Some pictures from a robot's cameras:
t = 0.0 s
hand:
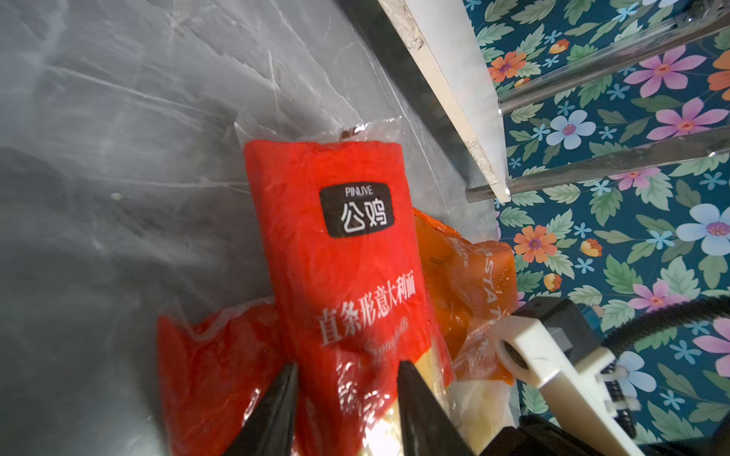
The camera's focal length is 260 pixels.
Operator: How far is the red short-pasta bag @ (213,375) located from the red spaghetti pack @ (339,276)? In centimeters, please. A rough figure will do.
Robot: Best guess: 6 cm.
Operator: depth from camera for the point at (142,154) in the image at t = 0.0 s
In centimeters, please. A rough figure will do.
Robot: 11 cm.
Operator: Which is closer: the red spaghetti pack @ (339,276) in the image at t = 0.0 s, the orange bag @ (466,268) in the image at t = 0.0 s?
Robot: That would be the red spaghetti pack.
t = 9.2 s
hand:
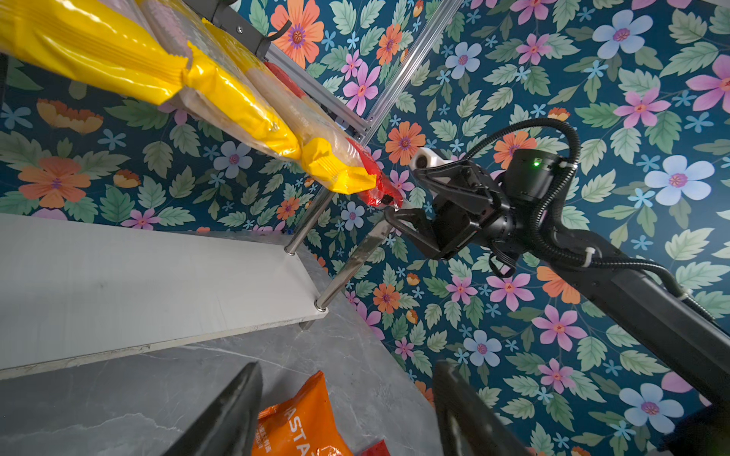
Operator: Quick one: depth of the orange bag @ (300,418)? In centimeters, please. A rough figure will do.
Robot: About 35 cm.
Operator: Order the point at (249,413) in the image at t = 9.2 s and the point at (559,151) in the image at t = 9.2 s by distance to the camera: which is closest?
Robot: Looks like the point at (249,413) in the image at t = 9.2 s.
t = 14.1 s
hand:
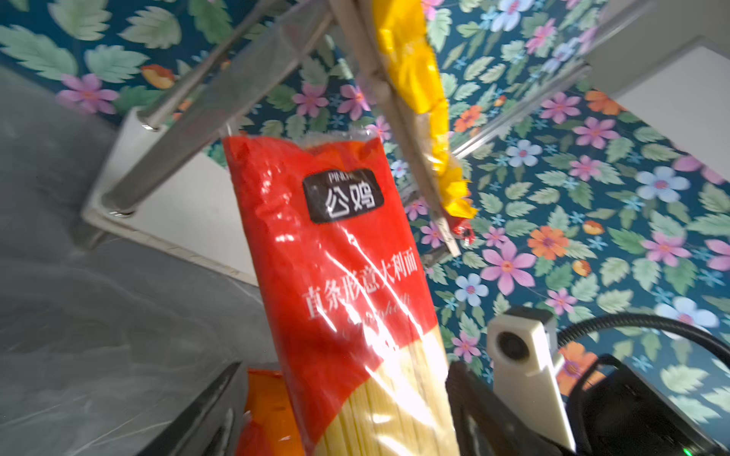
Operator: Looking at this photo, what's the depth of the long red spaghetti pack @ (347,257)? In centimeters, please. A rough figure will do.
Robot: I'd estimate 14 cm.
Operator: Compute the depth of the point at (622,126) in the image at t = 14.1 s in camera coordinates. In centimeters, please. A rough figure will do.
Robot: I'd say 69 cm.
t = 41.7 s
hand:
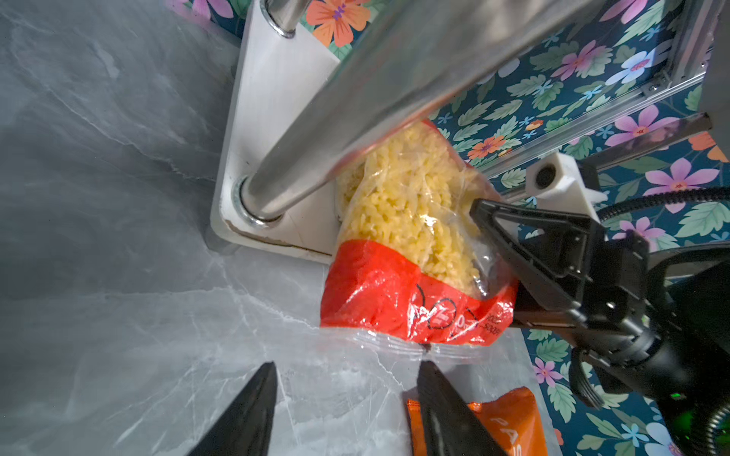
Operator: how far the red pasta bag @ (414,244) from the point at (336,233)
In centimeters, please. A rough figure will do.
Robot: About 6 cm apart.
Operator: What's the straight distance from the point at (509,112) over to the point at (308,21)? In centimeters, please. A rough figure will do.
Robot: Roughly 44 cm in a straight line.
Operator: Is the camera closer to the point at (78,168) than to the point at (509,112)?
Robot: yes
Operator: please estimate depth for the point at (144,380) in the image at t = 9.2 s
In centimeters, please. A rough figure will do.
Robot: The camera is 34 cm from the point at (144,380) in the image at t = 9.2 s.
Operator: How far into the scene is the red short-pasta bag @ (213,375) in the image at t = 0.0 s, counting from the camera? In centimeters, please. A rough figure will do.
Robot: Depth: 10 cm.
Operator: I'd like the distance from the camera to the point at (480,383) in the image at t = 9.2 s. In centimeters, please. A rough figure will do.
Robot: It's 8 cm away.
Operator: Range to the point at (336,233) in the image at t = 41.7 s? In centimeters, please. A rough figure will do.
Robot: I'd say 18 cm.
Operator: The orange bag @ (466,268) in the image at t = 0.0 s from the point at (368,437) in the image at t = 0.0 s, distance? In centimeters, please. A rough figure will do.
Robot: Around 19 cm.
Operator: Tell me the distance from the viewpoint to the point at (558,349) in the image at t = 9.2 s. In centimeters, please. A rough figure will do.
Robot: 61 cm or so.
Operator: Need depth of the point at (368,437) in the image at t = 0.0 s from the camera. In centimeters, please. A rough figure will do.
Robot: I'd say 9 cm.
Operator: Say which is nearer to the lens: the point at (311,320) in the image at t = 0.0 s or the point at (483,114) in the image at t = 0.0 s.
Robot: The point at (311,320) in the image at t = 0.0 s is in front.
